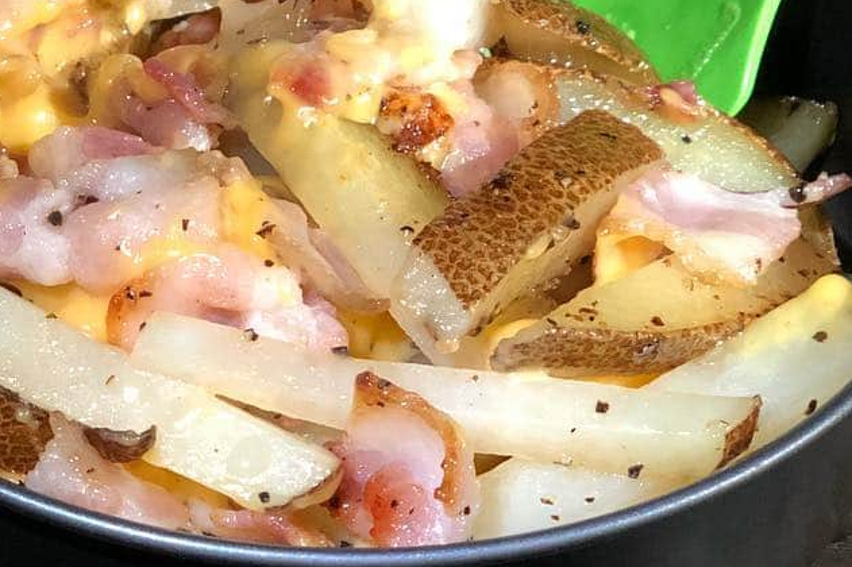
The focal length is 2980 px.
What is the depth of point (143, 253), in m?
0.42
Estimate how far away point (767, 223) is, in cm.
45.3
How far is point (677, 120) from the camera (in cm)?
46.8
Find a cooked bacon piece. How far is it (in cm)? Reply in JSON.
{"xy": [716, 219], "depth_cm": 45.2}
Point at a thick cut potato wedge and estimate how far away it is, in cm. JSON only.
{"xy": [467, 400], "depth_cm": 41.5}
